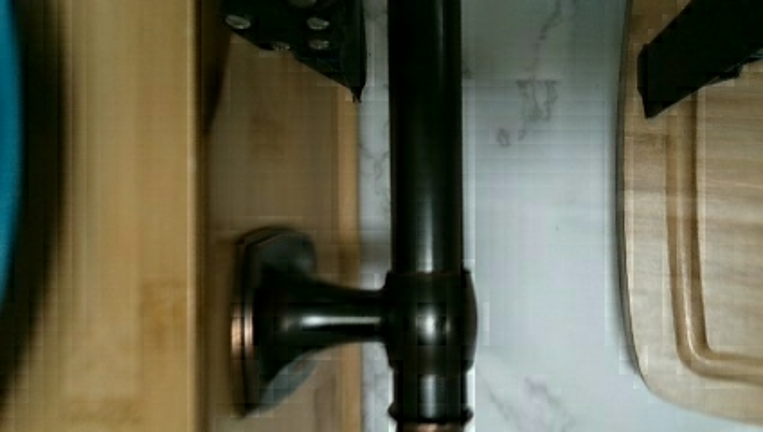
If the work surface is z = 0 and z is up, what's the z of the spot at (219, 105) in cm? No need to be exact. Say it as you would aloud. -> Twelve centimetres
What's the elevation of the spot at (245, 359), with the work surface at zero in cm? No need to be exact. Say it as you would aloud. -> Eleven centimetres
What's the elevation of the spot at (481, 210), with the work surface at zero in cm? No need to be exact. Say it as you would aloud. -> Zero centimetres
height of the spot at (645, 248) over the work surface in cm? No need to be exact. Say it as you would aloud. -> Two centimetres
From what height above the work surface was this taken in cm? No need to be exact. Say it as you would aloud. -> Twenty-four centimetres
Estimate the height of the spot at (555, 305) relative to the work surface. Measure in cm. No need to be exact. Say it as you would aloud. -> Zero centimetres
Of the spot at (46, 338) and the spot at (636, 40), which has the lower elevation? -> The spot at (636, 40)
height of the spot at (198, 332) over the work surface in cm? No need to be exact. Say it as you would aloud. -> Thirteen centimetres
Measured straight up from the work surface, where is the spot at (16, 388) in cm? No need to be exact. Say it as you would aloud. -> Thirteen centimetres
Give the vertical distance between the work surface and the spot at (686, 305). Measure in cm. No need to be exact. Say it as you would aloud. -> Two centimetres
